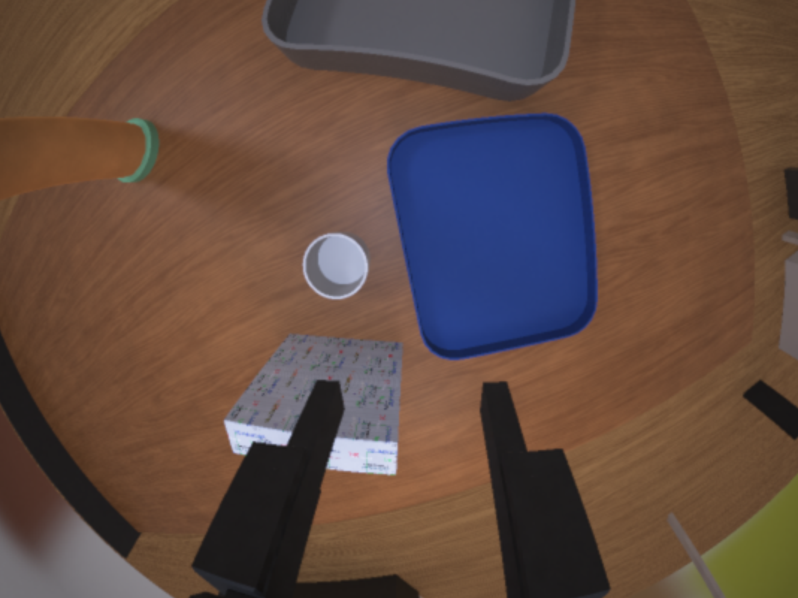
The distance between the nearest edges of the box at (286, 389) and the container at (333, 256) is 6 cm.
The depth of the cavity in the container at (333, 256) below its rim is 4 cm.
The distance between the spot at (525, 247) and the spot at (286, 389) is 30 cm.
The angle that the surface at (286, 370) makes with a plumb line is 0°.
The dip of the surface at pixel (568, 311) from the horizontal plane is 0°.
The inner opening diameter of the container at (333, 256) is 6 cm.
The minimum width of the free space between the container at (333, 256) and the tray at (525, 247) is 4 cm.
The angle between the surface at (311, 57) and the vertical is 0°.
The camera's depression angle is 72°.
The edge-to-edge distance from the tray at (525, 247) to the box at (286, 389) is 3 cm.
